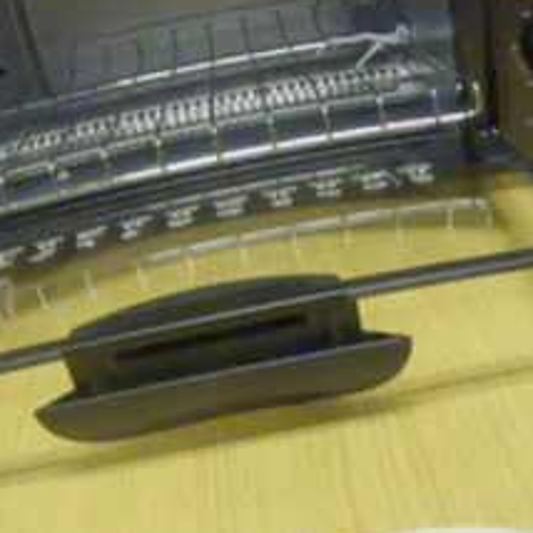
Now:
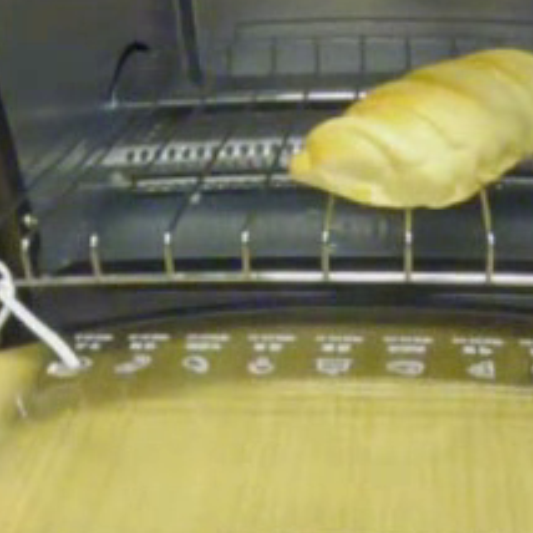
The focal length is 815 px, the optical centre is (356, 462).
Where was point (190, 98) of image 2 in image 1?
[45, 100]
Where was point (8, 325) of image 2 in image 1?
out of view
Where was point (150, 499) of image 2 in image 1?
hidden
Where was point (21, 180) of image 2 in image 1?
out of view
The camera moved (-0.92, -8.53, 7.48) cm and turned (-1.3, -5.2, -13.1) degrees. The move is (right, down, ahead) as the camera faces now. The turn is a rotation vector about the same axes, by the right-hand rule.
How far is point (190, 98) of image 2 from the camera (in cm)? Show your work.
Same point in image 1: (45, 100)
Lens distortion: too large to triangulate
Depth ~ 36.7 cm
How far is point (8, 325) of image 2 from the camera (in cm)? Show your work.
Same point in image 1: out of view, so can't triangulate
Depth ~ 23.6 cm
